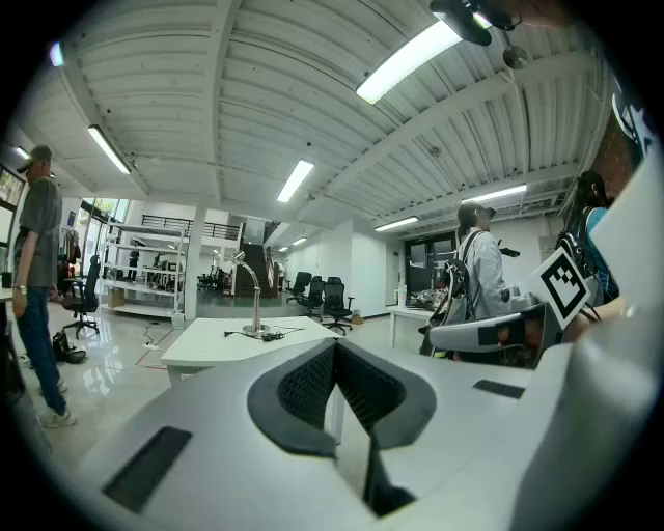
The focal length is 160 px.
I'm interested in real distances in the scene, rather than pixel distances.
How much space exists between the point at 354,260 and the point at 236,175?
3.278 m

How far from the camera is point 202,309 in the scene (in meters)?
3.067

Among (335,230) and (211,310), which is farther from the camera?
(335,230)

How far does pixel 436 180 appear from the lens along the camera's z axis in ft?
7.693

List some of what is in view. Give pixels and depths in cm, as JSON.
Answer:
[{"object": "lamp", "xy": [255, 301], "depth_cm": 76.5}, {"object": "white table", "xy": [212, 348], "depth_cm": 49.6}]

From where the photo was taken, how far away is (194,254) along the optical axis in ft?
9.133

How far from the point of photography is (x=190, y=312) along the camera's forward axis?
8.491 feet

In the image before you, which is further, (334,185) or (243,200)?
(243,200)

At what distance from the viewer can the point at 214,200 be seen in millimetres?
3050

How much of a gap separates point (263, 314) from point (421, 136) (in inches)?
183.60

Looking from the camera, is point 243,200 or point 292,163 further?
point 243,200

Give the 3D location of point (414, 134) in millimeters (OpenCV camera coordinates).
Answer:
(925, -1485, 1359)

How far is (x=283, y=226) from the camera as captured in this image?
196.96 inches

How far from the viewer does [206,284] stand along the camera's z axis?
5.957m

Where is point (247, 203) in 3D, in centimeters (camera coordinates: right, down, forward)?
(-214.5, -151.5, 348.9)

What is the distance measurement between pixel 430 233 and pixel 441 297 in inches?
123.29

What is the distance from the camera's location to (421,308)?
1734 millimetres

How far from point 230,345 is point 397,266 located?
528.4cm
